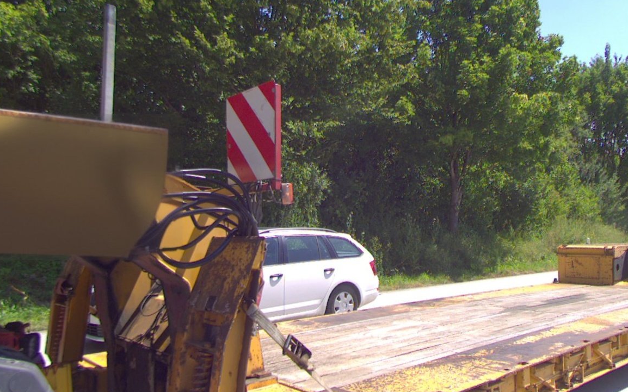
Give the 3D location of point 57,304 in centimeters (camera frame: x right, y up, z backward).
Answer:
(-193, -79, -412)

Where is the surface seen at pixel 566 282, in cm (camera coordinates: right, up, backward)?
(427, -141, -894)

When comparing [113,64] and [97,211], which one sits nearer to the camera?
[97,211]

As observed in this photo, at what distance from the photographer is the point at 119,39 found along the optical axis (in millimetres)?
2473

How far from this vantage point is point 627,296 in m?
6.88

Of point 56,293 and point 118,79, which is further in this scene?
point 56,293

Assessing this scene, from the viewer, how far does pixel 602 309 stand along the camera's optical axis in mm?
5852

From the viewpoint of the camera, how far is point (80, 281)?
152 inches

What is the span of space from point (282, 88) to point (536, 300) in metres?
5.44

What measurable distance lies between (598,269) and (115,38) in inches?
356

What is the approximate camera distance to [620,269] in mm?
9123

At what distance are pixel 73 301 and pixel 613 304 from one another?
5.81 meters

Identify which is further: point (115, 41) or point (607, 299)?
point (607, 299)

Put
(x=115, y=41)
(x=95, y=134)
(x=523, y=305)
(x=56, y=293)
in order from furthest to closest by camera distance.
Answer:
1. (x=523, y=305)
2. (x=56, y=293)
3. (x=115, y=41)
4. (x=95, y=134)

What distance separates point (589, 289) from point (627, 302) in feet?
4.74

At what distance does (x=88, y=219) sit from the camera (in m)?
2.14

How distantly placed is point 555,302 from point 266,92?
5.32 m

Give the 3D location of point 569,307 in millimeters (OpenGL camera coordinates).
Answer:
(2931, -1234, -6045)

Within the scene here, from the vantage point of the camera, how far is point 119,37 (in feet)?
8.13

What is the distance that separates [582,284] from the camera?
28.1ft

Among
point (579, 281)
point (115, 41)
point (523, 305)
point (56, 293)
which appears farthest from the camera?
point (579, 281)

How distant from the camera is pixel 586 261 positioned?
928cm

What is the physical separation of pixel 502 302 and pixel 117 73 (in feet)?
17.7
